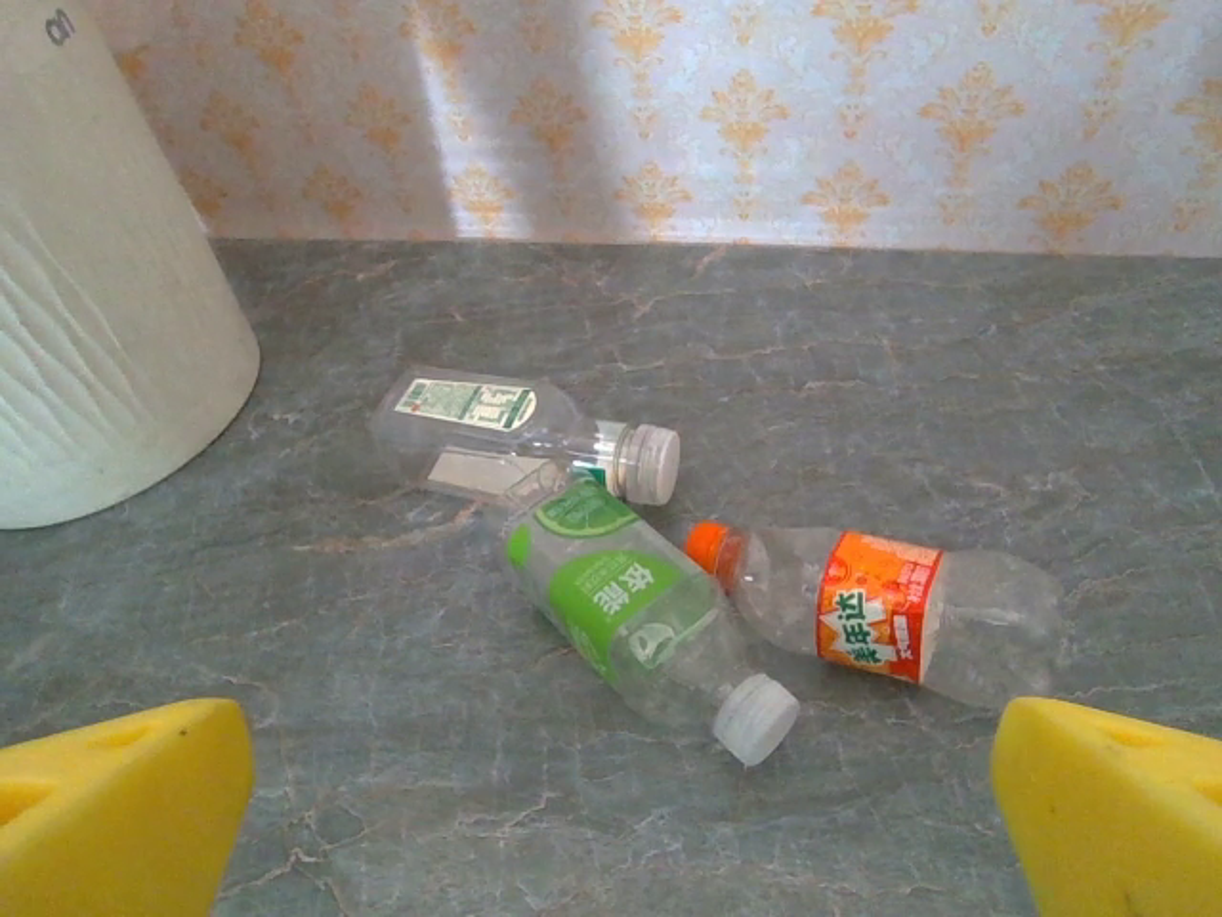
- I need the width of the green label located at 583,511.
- 3.2 centimetres
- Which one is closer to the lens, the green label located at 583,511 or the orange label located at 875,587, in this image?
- The orange label
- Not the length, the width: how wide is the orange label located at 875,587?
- 4.0 centimetres
